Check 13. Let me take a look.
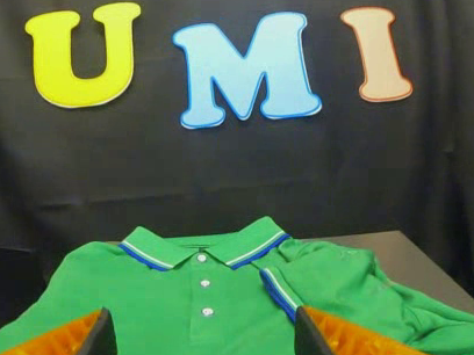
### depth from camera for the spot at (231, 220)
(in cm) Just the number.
95.8

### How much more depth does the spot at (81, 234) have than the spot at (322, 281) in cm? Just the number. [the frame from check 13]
63.6

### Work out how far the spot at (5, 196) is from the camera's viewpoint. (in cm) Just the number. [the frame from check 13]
87.6

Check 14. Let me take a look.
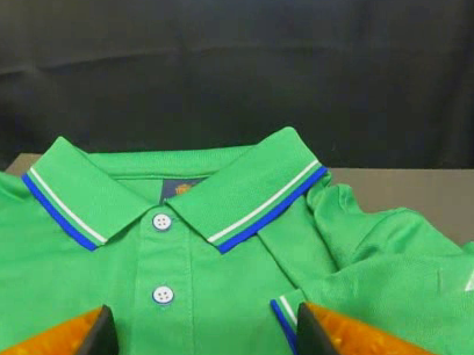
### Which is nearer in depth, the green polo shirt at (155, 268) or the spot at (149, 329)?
spot at (149, 329)

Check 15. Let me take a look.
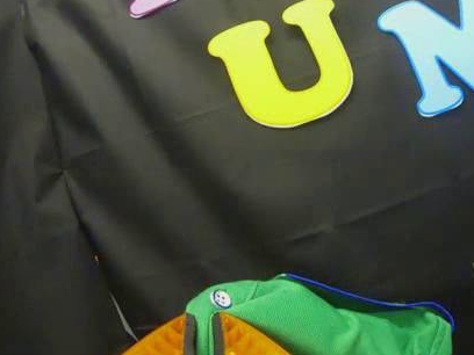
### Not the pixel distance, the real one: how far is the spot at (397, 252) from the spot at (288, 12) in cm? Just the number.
71.0

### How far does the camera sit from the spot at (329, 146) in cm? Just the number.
85.0

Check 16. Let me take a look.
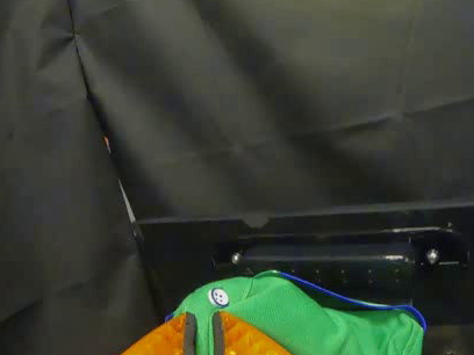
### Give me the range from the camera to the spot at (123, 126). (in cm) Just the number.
73.8

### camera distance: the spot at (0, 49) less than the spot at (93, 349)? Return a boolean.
True

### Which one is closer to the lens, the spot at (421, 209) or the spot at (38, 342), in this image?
spot at (421, 209)

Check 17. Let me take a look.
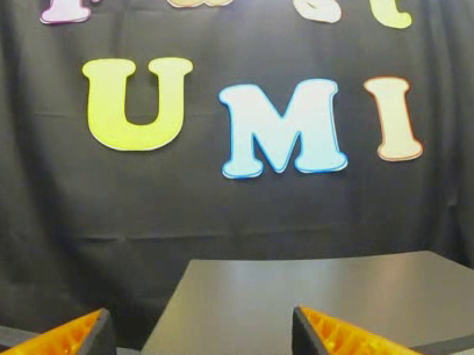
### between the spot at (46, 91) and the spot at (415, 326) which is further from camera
spot at (46, 91)

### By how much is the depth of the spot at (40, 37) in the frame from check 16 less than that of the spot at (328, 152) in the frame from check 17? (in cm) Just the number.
41.6

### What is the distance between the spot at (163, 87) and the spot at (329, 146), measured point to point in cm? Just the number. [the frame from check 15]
43.1

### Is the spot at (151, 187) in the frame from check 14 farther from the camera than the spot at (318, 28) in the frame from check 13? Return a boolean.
False

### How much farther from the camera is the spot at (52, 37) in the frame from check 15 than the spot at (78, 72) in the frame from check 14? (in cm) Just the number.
22.9

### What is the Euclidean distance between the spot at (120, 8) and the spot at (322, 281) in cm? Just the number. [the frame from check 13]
94.1

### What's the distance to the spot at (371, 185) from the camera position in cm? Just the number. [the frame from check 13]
93.1

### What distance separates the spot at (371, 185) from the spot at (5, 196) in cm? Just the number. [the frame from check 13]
95.6

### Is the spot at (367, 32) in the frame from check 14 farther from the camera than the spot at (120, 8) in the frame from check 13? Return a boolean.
False

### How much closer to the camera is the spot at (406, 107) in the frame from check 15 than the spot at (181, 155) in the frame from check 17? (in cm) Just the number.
26.0

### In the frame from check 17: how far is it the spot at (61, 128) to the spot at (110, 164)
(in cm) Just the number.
18.3

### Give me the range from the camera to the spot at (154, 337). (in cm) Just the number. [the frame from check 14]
14.5

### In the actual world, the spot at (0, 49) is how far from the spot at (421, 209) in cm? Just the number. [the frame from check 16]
73.9

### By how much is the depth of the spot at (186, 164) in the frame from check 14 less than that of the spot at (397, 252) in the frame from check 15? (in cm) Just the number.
57.8

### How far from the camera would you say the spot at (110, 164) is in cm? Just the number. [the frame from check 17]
101.3

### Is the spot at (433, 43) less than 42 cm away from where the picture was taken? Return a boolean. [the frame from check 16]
False

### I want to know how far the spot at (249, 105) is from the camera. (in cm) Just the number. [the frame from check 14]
75.3

